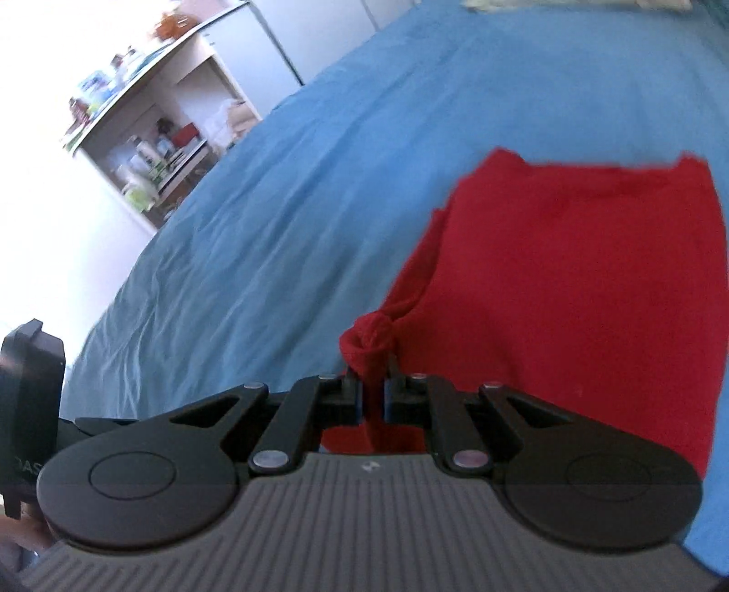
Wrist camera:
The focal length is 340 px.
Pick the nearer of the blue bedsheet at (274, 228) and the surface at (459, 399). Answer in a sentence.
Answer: Of the surface at (459, 399) and the blue bedsheet at (274, 228), the one nearer the lens is the surface at (459, 399).
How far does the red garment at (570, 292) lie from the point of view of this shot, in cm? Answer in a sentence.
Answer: From where the picture was taken, the red garment at (570, 292) is about 14.2 cm away.
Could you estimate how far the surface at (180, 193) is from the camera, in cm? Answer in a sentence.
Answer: The distance between the lens and the surface at (180, 193) is 94.5 cm.
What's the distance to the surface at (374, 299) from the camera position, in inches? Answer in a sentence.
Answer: Measured from the camera, the surface at (374, 299) is 8.2 in away.
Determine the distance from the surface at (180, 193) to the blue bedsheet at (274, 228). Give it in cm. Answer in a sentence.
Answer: A straight line from the surface at (180, 193) to the blue bedsheet at (274, 228) would be 86.8 cm long.
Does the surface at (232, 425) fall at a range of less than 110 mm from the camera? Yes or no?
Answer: Yes.
